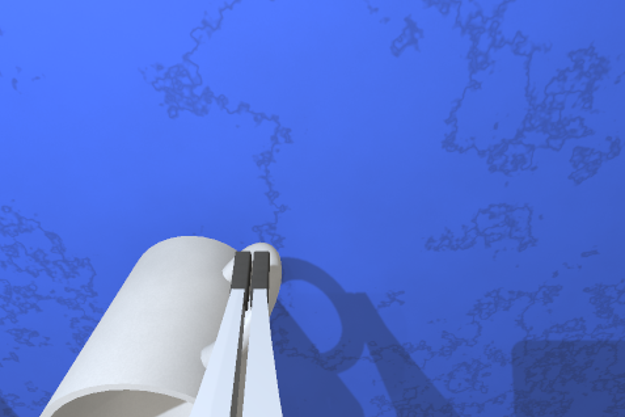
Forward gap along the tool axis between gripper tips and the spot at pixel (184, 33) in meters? 0.077 metres.
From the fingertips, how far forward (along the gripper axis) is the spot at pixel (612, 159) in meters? 0.060 metres.
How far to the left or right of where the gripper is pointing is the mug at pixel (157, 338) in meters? Left 0.036 metres.
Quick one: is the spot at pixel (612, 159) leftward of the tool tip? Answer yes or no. No.
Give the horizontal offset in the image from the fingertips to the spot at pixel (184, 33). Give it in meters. Left 0.031 metres.
